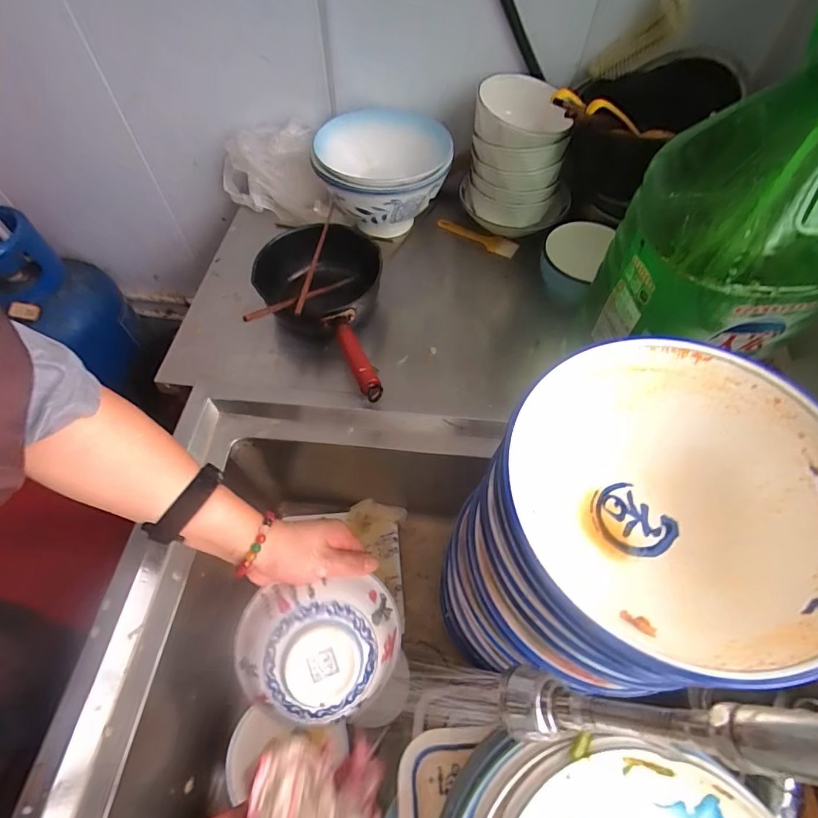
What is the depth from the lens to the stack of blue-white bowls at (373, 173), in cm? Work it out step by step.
Edges: (310, 158), (453, 158)
Physical size across the view ≈ 25.1 cm
Apparent size = 453 − 310 = 143 px
Focal length ≈ 430 px
Depth = focal length × physical size / apparent size = 430 × 25.1 / 143 = 75.5 cm
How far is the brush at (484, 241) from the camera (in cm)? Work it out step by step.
Edges: (437, 225), (516, 252)
Physical size across the view ≈ 15.2 cm
Apparent size = √((516 − 437)² + (252 − 225)²) = 83 px
Depth = focal length × physical size / apparent size = 430 × 15.2 / 83 = 78.7 cm
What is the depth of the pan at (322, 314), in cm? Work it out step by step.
Edges: (362, 232), (363, 395)
Physical size across the view ≈ 23.5 cm
Apparent size = √((363 − 362)² + (395 − 232)²) = 163 px
Depth = focal length × physical size / apparent size = 430 × 23.5 / 163 = 62.0 cm
